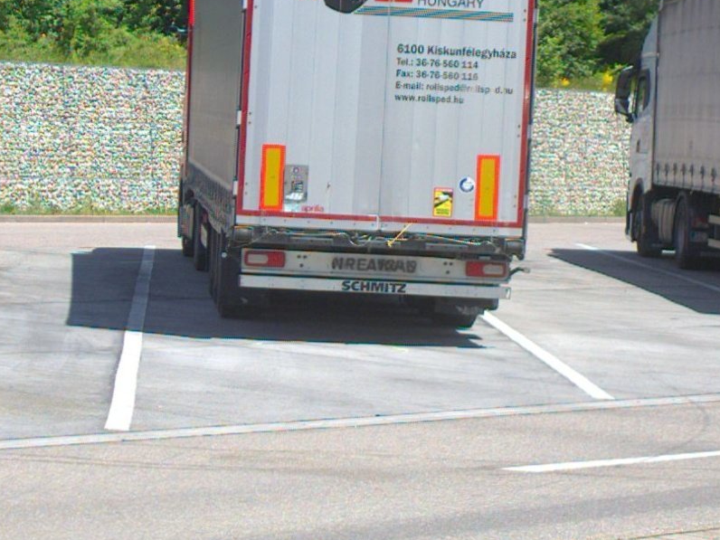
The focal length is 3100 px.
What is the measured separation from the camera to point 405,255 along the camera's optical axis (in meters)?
27.0

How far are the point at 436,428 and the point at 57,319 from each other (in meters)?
8.90

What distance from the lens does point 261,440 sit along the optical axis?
1858 centimetres

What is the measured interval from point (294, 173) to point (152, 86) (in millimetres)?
29099

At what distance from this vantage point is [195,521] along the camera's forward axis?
539 inches

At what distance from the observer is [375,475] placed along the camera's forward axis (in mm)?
16164

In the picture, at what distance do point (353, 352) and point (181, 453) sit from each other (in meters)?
8.75

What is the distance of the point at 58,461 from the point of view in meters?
16.7

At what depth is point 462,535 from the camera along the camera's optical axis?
13290 millimetres

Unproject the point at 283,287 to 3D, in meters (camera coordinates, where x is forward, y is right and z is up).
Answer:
(29.03, -0.71, -0.16)

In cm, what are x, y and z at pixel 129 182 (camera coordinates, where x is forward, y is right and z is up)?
(5476, -407, 154)

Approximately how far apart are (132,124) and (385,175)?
1122 inches

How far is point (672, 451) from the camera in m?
18.0

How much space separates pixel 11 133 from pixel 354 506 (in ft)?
128

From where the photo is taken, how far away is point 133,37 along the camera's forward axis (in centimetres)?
5747

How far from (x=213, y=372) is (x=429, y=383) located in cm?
162

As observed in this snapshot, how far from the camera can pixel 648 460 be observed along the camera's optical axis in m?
17.3

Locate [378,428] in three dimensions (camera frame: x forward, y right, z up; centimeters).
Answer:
(1955, 11, -99)
